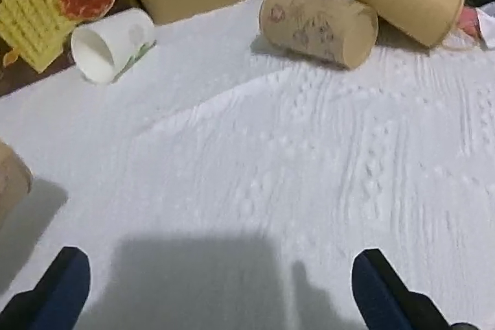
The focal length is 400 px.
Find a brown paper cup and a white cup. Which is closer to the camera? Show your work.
Brown paper cup: at (304, 18), depth ≈ 30.8 cm
White cup: at (106, 47), depth ≈ 43.0 cm
Comparison: 30.8 < 43.0
Closer to the camera: brown paper cup
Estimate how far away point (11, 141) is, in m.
0.40
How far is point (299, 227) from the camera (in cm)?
21.6
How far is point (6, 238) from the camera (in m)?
0.28
